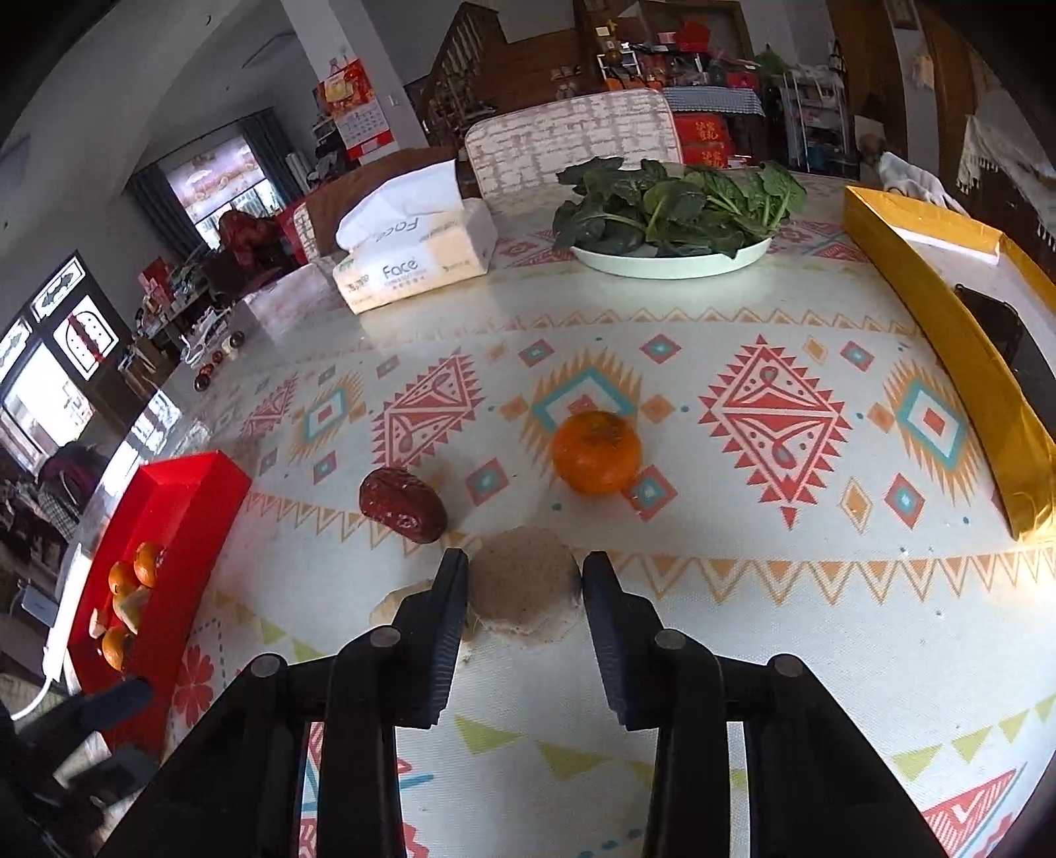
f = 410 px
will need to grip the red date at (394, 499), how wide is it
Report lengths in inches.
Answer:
Roughly 0.9 inches.
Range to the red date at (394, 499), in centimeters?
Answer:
Roughly 15.6 centimeters.
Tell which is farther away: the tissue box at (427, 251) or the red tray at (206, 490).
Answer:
The tissue box.
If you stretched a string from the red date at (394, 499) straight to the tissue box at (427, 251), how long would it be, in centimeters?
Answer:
Roughly 23.3 centimeters.
